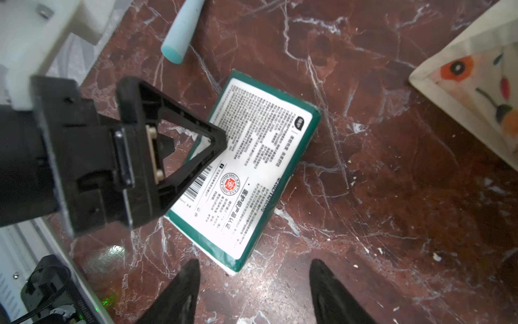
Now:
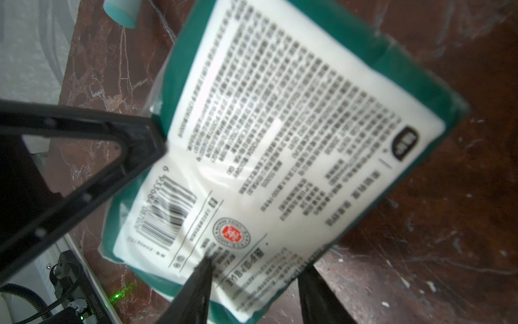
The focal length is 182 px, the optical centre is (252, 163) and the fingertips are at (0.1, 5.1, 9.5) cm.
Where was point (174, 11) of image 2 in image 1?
[212, 59]
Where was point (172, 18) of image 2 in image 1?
[210, 63]
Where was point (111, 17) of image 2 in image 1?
[163, 53]
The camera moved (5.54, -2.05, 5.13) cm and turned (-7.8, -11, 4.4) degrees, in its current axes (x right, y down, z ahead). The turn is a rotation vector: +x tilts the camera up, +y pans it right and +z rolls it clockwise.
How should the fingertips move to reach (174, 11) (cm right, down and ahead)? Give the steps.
In image 1: (212, 59)
Lens distortion: small
Without the rotation = (212, 59) rotated by (7.8, 11, -4.4) degrees = (236, 29)
Disparity in x = 236 − 174 = 62 px
Pixels from centre = 236 − 252 = -16 px
Depth = (focal length × move right − pixels from centre × move ahead) ÷ disparity = (182 × 5.54 − (-16) × 5.13) ÷ 62 = (1008.28 − (-82.08)) ÷ 62 = 1090.36 ÷ 62 = 17.6 cm
Right of the camera ≈ -7.6 cm
Down from the camera ≈ -13.7 cm
From the fingertips = (right, down, depth) − fingertips = (-7.6, -13.7, 17.6) − (0.1, 5.1, 9.5) = (-7.7, -18.8, 8.1) cm
Between the fingers? no
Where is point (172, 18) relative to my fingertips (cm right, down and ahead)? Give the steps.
In image 1: (210, 63)
Lens distortion: small
Without the rotation = (210, 63) rotated by (7.8, 11, -4.4) degrees = (235, 34)
Disparity in x = 235 − 172 = 63 px
Pixels from centre = 235 − 252 = -17 px
Depth = (focal length × move right − pixels from centre × move ahead) ÷ disparity = (182 × 5.54 − (-17) × 5.13) ÷ 63 = (1008.28 − (-87.21)) ÷ 63 = 1095.49 ÷ 63 = 17.4 cm
Right of the camera ≈ -7.7 cm
Down from the camera ≈ -12.9 cm
From the fingertips = (right, down, depth) − fingertips = (-7.7, -12.9, 17.4) − (0.1, 5.1, 9.5) = (-7.8, -18.0, 7.9) cm
Between the fingers? no
